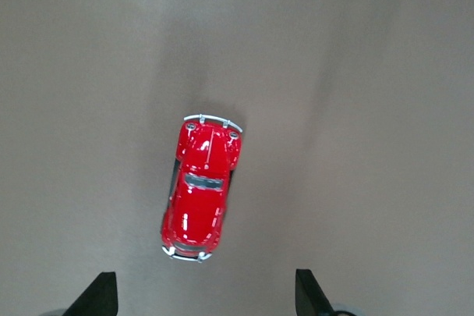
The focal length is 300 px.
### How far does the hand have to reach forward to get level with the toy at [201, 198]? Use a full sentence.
Counting only the direction the gripper points, the toy at [201, 198] is ahead of the jaw tips by 5.1 cm.

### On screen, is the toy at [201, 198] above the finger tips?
Yes.

